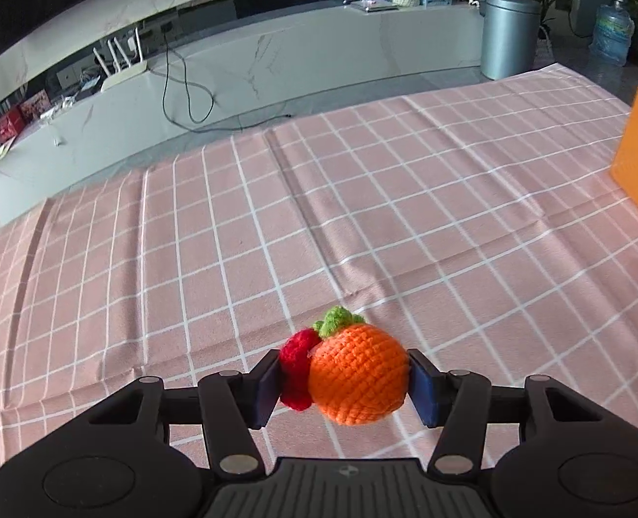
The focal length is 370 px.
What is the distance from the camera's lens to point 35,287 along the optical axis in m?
0.33

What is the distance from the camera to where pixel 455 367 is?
8.65 inches

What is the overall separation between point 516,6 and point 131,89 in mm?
1526

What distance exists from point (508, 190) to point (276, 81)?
1.23 metres

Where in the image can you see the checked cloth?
[247, 238]

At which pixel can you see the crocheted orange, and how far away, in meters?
[356,374], 0.111 meters

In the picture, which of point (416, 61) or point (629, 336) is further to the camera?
point (416, 61)

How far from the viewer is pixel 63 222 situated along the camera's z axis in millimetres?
401

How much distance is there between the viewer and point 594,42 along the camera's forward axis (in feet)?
5.18

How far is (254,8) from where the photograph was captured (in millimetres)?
1275

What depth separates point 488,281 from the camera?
25.6 centimetres

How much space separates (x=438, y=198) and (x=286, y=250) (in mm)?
146

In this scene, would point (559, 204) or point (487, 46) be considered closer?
point (559, 204)

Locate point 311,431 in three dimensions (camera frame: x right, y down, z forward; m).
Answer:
(-0.006, 0.105, 0.207)

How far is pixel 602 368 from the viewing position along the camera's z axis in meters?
0.19

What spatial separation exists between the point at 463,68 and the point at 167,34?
1322mm

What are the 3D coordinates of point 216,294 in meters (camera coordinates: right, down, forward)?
(-0.083, 0.028, 0.288)

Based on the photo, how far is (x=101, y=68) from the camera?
1.20m

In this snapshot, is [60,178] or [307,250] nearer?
[307,250]
